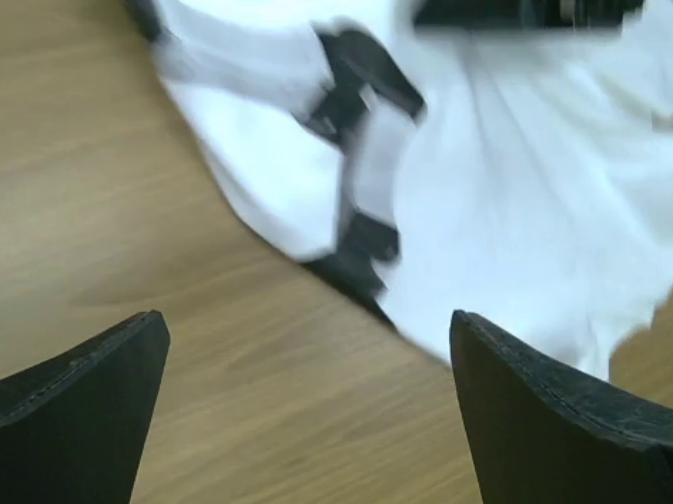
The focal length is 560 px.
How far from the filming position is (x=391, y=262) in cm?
34.5

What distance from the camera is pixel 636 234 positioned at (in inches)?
15.72

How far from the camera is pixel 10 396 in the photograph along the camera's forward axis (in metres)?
0.087

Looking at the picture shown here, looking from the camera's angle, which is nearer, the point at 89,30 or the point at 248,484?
the point at 89,30

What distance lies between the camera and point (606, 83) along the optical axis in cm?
39.3

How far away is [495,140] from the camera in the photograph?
360 millimetres

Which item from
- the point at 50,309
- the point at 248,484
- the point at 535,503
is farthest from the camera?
the point at 248,484

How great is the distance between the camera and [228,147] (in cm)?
31.8

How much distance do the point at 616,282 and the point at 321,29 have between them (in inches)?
10.42

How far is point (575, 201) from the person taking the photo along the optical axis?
1.259 feet

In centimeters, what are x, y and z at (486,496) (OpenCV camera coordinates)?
(3.3, 5.3, 12.1)

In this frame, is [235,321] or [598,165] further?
[598,165]

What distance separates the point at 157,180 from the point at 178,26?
8.5cm

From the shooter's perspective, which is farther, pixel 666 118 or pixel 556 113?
pixel 666 118

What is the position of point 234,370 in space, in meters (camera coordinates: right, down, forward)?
(-0.061, 0.071, 0.332)

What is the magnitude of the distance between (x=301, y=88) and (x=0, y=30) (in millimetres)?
162

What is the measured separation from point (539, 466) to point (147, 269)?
26.7 centimetres

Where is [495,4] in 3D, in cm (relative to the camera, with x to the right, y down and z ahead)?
(7.8, -12.1, 27.5)

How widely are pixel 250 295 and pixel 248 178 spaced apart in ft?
0.228

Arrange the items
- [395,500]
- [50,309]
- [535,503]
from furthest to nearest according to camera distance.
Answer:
[395,500]
[50,309]
[535,503]

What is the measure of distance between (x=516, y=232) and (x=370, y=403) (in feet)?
0.483

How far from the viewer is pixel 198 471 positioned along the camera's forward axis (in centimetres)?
32.7

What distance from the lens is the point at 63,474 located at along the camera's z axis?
0.305ft
